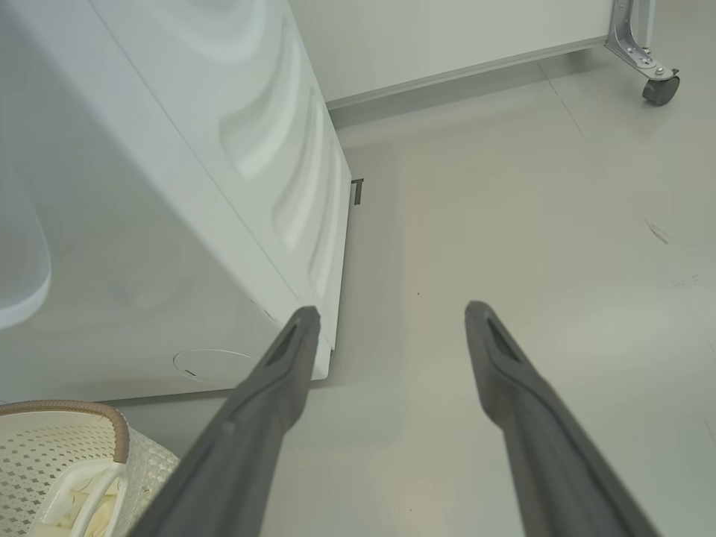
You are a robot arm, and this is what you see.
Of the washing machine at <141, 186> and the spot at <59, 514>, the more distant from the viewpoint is the spot at <59, 514>.
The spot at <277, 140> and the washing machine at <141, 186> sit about 202mm from each other.
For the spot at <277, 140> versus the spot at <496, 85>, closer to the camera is the spot at <277, 140>.
